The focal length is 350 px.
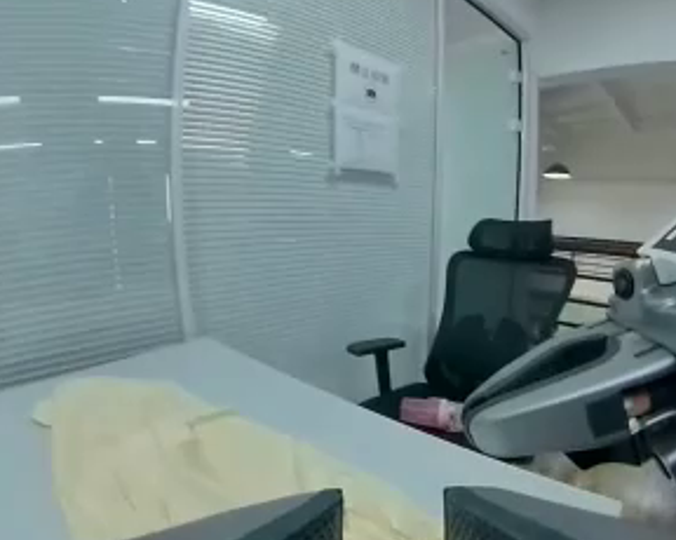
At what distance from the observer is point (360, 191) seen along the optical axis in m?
1.31

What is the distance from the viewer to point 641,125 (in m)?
3.29

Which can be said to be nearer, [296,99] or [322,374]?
[296,99]

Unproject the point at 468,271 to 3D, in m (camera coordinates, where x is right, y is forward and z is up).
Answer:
(0.509, 1.334, 0.003)

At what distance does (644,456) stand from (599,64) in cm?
255.1

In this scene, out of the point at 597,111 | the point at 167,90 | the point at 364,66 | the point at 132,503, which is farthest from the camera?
the point at 597,111

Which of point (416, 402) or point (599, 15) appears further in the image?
point (599, 15)

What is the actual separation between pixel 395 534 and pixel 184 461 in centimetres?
27.4

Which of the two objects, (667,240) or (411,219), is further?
(411,219)

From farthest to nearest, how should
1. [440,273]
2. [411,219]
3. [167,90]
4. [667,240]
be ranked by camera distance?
[440,273]
[411,219]
[167,90]
[667,240]

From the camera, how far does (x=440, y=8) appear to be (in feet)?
4.75

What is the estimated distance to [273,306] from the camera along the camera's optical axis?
1.14 meters

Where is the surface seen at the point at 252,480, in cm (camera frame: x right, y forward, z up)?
(-10.5, 36.6, -23.9)

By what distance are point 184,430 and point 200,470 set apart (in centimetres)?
11.8

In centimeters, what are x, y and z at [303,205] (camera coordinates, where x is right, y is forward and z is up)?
(-11.3, 118.0, 21.3)

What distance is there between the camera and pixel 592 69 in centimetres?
175.6

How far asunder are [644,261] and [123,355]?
1.06m

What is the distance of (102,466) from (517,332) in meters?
1.18

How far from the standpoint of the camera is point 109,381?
2.179 ft

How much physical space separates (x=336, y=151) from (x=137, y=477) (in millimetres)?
1116

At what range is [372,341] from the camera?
3.837 feet

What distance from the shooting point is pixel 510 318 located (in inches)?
44.96

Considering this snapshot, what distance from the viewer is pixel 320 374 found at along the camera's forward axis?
1.28 metres
